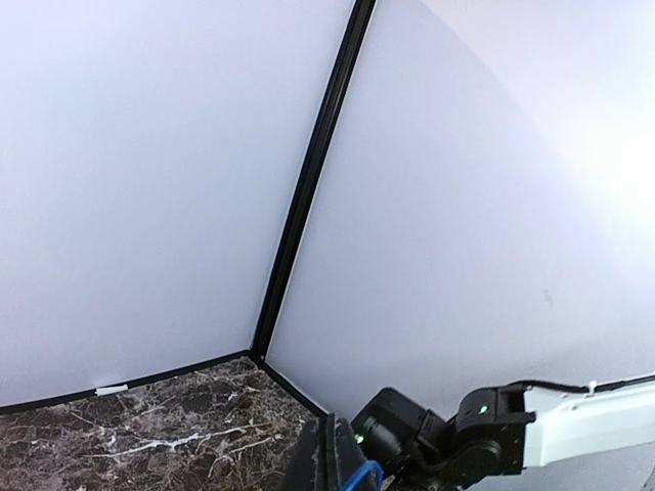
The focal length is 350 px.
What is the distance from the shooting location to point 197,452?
0.467m

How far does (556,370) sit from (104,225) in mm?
718

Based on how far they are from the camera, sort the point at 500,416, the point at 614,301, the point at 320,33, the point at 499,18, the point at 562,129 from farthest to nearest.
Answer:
the point at 320,33 > the point at 499,18 > the point at 562,129 > the point at 614,301 > the point at 500,416

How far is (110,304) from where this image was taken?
49.8 cm

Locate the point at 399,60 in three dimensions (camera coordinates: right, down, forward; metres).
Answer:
(0.153, -0.352, 0.590)

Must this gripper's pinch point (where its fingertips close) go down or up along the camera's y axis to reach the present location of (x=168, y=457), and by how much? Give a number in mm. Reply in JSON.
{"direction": "down", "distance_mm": 267}

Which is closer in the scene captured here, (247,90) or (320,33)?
(247,90)

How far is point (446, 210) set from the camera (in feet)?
1.820

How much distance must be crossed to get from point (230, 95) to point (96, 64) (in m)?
0.226

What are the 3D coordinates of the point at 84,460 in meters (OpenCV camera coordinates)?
(-0.338, 0.308, 0.362)

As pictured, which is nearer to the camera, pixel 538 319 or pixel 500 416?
pixel 500 416

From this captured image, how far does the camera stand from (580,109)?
397 mm

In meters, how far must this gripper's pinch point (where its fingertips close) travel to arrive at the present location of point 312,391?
0.720

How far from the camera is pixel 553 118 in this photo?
42.8 cm

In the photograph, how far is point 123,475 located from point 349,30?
0.883 meters

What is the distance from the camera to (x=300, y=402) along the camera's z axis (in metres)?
0.666

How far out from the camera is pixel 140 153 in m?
0.452

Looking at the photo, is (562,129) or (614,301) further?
(562,129)

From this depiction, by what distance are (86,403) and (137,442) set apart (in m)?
0.117

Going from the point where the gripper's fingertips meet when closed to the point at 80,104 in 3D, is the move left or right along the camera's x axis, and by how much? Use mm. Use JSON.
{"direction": "left", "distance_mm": 309}

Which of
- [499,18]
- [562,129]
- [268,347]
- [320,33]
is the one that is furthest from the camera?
[268,347]

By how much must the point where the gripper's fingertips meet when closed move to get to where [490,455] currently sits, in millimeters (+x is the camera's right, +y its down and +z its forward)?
(132, 110, 127)

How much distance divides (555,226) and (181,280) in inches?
24.60

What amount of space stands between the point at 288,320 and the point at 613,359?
66.0 cm

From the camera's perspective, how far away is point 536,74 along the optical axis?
435 mm

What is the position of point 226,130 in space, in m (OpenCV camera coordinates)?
(-0.153, -0.193, 0.547)

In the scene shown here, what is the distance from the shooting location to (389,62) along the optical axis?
60.4 centimetres
